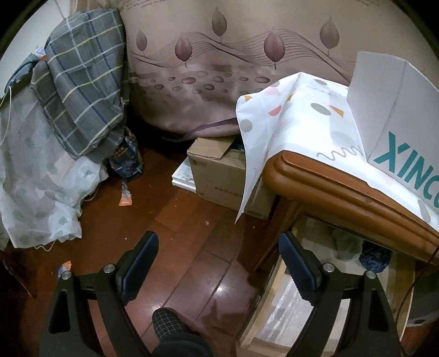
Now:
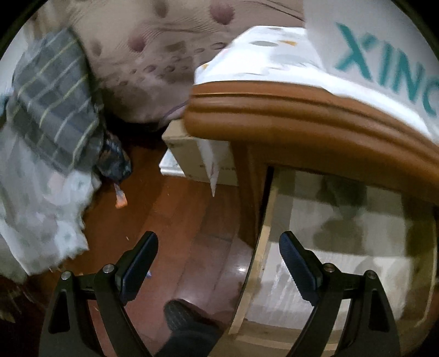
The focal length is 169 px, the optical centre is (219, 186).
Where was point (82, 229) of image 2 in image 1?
[79, 217]
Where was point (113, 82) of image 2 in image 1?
[148, 82]
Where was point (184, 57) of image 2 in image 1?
[227, 81]
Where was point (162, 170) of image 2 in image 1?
[174, 181]
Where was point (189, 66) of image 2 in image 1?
[229, 91]
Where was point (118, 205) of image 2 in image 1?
[122, 203]
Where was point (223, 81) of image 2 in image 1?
[306, 156]
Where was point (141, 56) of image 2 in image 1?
[185, 66]
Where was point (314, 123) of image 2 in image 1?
[355, 205]
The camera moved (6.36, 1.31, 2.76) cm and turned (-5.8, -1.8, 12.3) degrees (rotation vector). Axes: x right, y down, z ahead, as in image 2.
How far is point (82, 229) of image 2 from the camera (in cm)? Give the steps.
Same point in image 1: (79, 217)
Lens distortion: too large to triangulate
Estimated depth ~ 65.8 cm
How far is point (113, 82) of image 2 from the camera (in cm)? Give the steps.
Same point in image 1: (148, 82)
Lens distortion: too large to triangulate
Estimated depth ~ 45.6 cm
